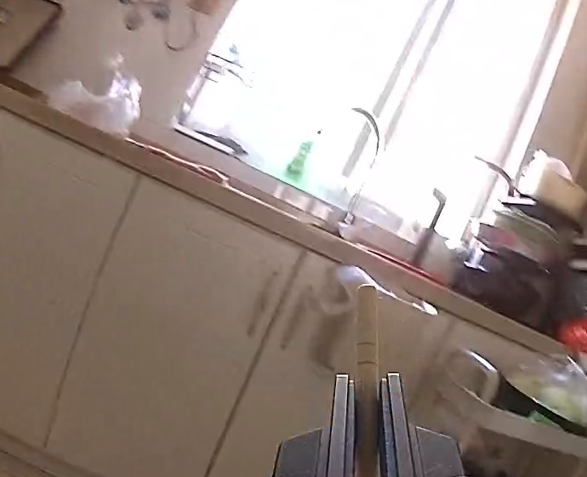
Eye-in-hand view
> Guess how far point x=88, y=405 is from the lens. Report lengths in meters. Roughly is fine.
I'd estimate 1.05 m.
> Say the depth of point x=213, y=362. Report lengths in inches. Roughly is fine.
42 in from the camera.
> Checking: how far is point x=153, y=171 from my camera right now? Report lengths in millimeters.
The depth is 1034 mm.
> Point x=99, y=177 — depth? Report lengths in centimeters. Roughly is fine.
102 cm.
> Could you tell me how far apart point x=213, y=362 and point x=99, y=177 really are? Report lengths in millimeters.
449 mm or so.
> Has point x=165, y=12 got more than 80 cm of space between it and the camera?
Yes.
